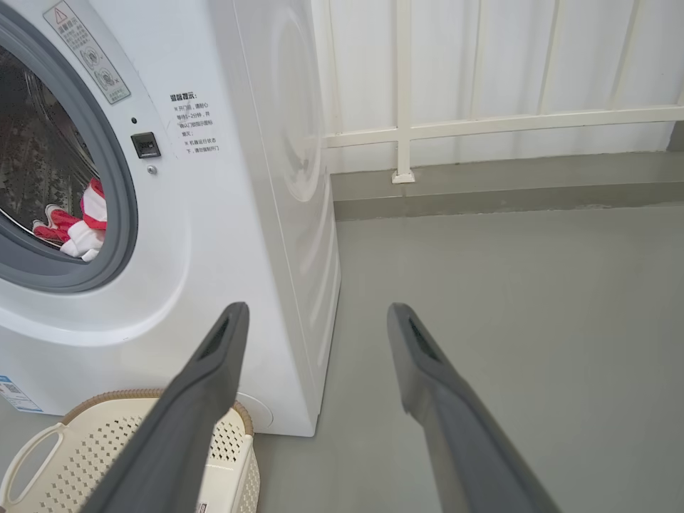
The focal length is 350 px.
Input: Please determine whether the white railing at pixel (492, 122) is closer to the camera than the surface at (188, 257). True or false?
Output: false
Input: Where along the depth axis is the surface at (164, 346), counting from the camera, in mm?
Output: About 435 millimetres.
Input: Is the distance from the camera to the surface at (583, 239) greater than the distance to the surface at (95, 417)? True or false?
Output: true
Input: Give the depth of the surface at (97, 449) relative to the camera. [mm]
Output: 476 millimetres from the camera.
Input: what is distance of the surface at (142, 68) to the camera
[mm]
Output: It's roughly 252 millimetres from the lens.
